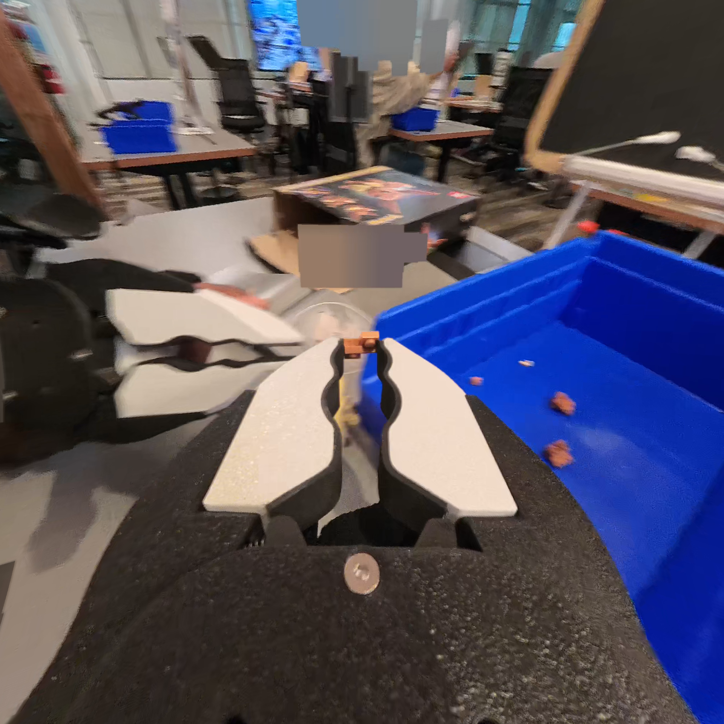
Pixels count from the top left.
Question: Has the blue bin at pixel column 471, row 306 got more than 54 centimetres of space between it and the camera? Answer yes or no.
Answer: No

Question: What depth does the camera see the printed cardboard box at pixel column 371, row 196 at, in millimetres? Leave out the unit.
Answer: 533

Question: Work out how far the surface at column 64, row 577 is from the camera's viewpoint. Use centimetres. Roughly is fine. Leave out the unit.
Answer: 20

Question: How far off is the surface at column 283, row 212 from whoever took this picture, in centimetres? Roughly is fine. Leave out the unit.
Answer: 57

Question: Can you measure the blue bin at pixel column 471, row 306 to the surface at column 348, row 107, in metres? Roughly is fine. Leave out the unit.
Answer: 1.98

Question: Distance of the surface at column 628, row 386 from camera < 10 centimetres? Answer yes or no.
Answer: No

